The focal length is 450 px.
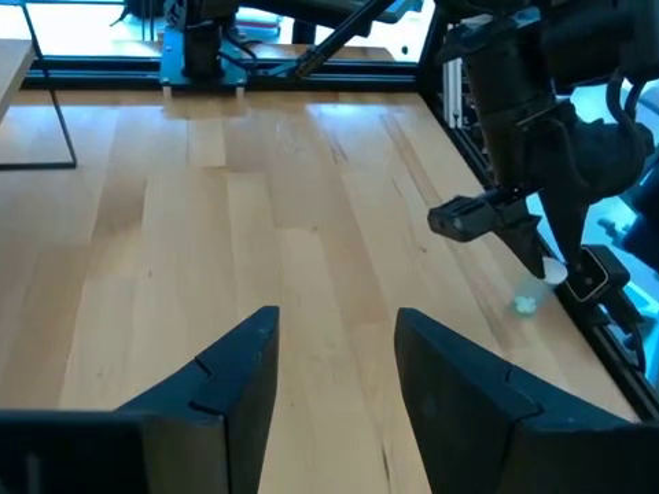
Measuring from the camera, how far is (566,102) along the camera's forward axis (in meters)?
0.342

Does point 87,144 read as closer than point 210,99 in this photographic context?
Yes

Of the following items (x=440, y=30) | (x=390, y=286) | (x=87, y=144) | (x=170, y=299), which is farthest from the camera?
(x=440, y=30)

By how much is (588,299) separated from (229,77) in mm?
561

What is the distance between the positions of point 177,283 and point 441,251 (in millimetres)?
288

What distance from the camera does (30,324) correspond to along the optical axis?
0.364 m

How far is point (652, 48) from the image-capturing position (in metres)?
0.279

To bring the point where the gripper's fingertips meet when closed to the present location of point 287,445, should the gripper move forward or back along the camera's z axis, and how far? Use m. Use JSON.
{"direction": "forward", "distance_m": 0.220}

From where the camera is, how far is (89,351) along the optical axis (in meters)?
0.356

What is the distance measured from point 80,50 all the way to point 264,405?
806mm

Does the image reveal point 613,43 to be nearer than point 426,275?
Yes

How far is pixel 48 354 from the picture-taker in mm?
348

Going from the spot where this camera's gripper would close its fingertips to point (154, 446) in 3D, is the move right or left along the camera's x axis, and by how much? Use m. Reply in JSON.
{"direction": "left", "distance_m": 0.017}

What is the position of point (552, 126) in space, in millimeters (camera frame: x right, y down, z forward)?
(162, -87, 334)

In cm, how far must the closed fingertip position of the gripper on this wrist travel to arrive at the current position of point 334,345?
29.9

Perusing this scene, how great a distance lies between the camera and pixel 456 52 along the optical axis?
0.366 metres

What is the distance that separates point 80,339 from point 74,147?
29.6 cm

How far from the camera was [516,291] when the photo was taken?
48.3cm

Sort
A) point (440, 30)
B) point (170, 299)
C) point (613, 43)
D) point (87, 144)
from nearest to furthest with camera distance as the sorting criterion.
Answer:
point (613, 43) → point (170, 299) → point (87, 144) → point (440, 30)

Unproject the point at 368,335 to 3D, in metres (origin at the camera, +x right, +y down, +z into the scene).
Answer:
(0.035, 0.082, 0.414)

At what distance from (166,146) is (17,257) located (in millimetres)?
234

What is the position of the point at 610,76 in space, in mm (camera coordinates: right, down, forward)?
(185, -113, 305)

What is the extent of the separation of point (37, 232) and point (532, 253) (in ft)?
1.569

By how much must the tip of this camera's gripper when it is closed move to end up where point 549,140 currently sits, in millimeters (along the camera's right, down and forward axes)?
(159, -98, 228)

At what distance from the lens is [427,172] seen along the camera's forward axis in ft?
2.038

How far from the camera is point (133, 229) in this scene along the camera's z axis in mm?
460

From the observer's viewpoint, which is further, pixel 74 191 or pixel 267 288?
pixel 74 191
